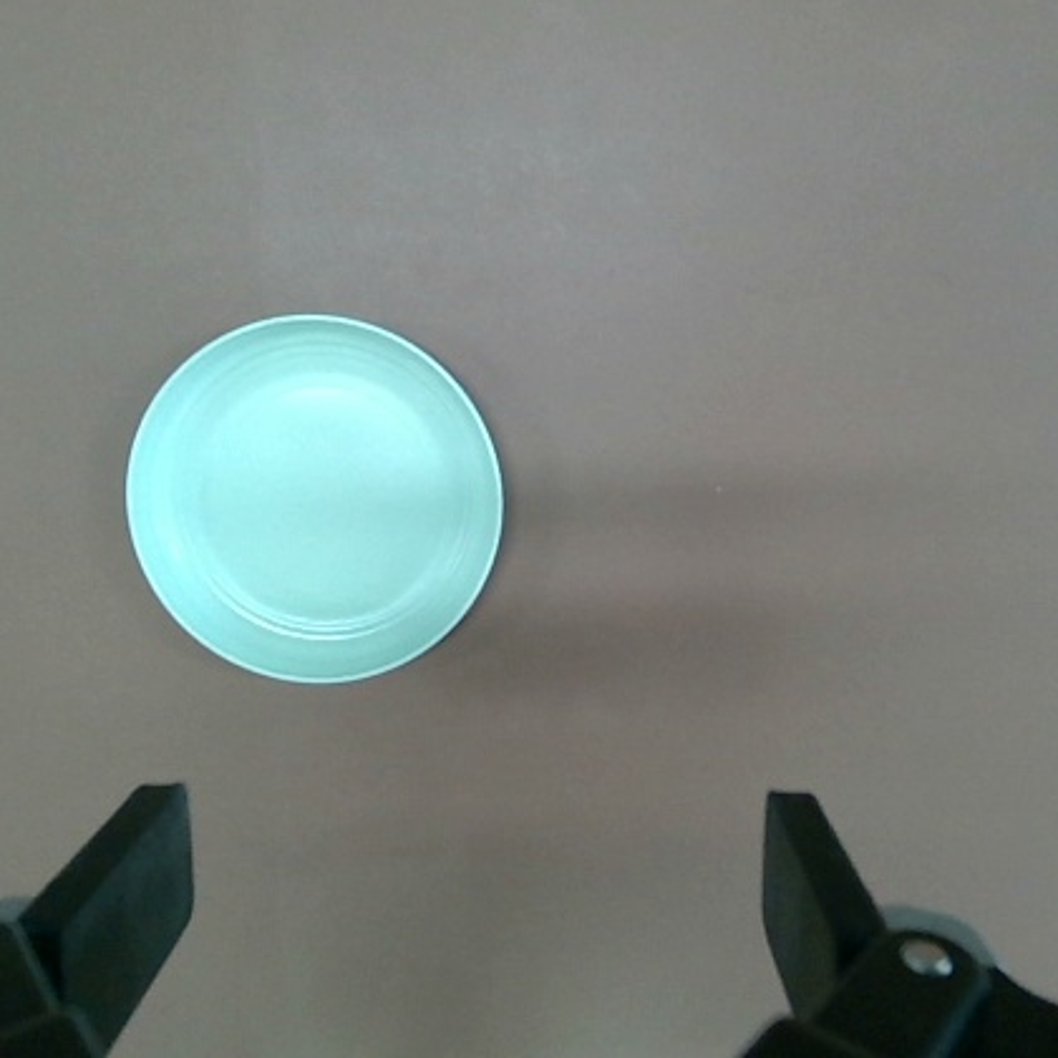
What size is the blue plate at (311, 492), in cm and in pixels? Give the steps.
True size ≈ 19.8 cm
Edge pixels: (127, 498), (502, 498)
Apparent size = 502 - 127 = 375 px
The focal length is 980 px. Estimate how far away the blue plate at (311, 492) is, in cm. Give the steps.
Distance = focal length · true size / apparent size = 980 · 19.8 / 375 = 51.7 cm
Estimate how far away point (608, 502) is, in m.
0.539
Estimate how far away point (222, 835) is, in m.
0.563
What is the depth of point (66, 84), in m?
0.506
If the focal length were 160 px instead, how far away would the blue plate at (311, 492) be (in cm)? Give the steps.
Distance = focal length · true size / apparent size = 160 · 19.8 / 375 = 8.4 cm
